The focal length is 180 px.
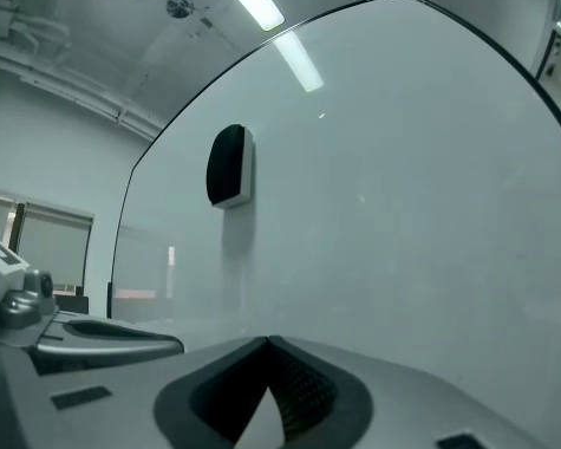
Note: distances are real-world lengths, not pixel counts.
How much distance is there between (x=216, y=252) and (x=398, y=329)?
0.212m

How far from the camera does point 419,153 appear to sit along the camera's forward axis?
13.4 cm

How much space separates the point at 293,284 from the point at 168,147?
1.717 feet

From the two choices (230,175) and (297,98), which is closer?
(230,175)

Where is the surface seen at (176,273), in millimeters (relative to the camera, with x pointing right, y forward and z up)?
(-174, 262, -79)

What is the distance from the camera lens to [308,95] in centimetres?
21.8

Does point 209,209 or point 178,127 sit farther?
point 178,127

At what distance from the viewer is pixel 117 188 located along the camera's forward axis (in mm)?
1374

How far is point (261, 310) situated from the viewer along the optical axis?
16.7 centimetres

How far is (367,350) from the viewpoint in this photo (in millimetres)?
112

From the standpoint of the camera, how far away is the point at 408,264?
0.387 feet

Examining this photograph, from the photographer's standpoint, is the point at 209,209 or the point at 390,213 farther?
the point at 209,209

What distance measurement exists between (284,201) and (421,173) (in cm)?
13.0

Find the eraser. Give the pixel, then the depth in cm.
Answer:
(228, 167), 19.7 cm

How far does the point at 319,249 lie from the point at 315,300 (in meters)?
0.045

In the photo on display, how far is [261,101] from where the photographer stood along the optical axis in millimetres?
267

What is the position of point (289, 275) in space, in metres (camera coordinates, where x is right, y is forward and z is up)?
(0.009, 0.163, -0.048)

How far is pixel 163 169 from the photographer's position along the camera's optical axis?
415 millimetres
